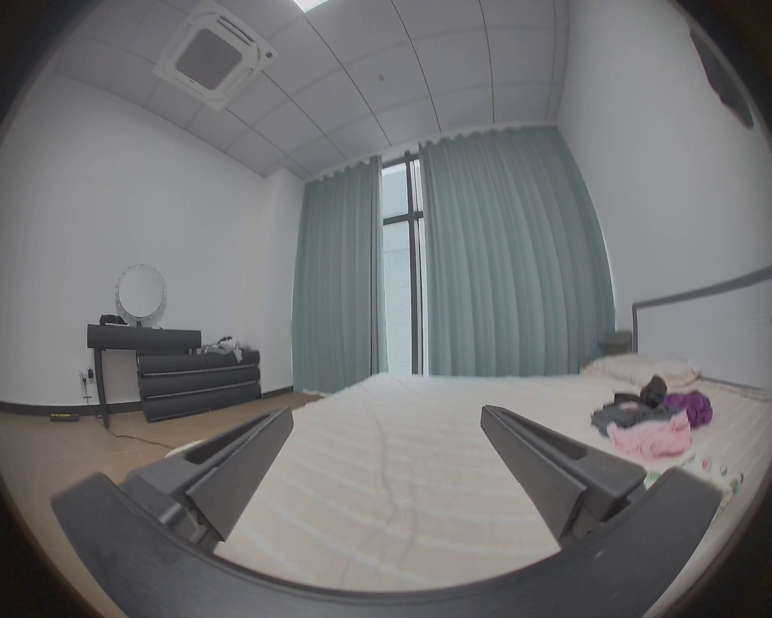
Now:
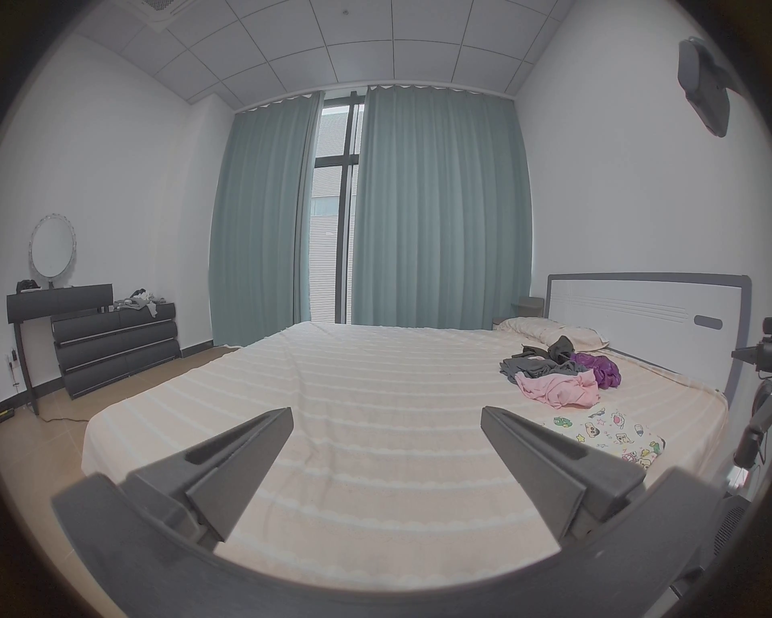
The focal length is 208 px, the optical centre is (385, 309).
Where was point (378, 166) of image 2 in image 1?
[442, 216]
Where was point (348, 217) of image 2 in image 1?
[419, 269]
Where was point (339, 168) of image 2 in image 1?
[406, 223]
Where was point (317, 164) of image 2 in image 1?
[385, 222]
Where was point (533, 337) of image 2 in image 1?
[624, 378]
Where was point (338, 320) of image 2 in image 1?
[415, 370]
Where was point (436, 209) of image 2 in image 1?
[505, 251]
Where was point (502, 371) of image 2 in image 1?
[593, 423]
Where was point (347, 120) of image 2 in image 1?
[406, 178]
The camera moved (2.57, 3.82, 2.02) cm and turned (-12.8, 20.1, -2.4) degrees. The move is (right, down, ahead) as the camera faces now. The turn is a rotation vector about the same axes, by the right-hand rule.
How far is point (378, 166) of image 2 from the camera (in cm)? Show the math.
Same point in image 1: (442, 216)
Lens distortion: too large to triangulate
Estimated depth: about 167.3 cm
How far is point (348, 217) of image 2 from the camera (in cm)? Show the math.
Same point in image 1: (419, 269)
Lens distortion: small
With the camera's turn undone = (419, 269) rotated by (12.8, -20.1, 2.4) degrees = (348, 217)
Parallax in x = 348 - 348 = 0 px, too small to triangulate
Estimated depth: about 183.6 cm
